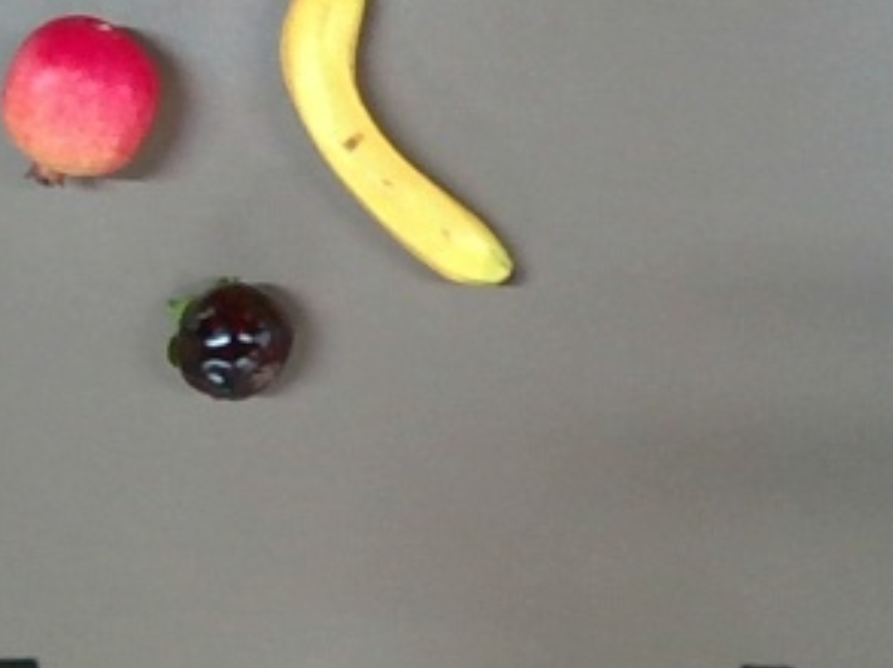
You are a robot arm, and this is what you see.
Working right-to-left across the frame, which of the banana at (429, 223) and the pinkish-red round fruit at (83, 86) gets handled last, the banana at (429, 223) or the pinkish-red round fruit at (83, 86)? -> The pinkish-red round fruit
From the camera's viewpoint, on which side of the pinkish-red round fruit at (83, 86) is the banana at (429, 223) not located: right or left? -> Left
